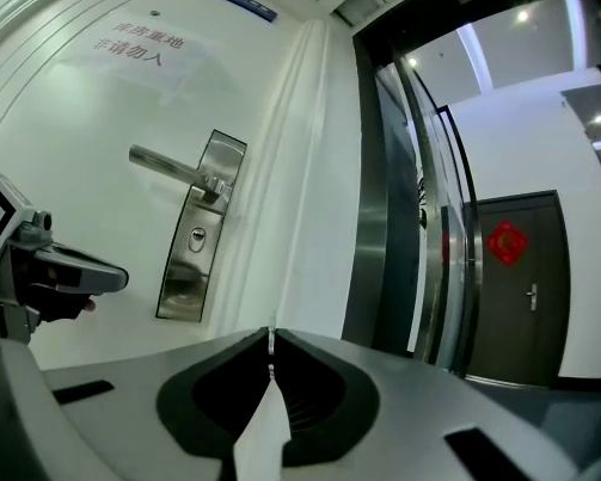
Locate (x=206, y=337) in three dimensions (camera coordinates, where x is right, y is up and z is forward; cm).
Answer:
(-14.5, -15.4, 23.8)

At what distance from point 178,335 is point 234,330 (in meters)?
0.090

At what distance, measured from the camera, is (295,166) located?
0.323 m

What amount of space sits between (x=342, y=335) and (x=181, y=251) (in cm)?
37.0

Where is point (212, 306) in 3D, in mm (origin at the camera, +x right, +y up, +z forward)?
(-135, -103, 249)

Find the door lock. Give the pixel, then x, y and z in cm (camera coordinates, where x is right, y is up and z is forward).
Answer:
(194, 236), at (-15.8, 0.6, 24.0)

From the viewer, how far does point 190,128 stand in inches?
9.95

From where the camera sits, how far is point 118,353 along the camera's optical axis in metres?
0.154

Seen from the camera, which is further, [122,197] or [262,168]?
[262,168]

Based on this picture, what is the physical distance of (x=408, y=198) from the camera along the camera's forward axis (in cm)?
47.4

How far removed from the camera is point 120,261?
0.180m

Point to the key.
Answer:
(271,343)

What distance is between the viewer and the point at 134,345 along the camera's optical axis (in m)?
0.173

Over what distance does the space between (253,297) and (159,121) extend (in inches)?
13.43

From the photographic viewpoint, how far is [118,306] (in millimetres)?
170

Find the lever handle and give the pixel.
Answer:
(170, 167)

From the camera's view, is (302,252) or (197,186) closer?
(197,186)

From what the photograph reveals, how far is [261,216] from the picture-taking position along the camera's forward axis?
0.284 metres

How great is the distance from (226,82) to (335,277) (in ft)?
1.584

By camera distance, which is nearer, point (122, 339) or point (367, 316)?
point (122, 339)
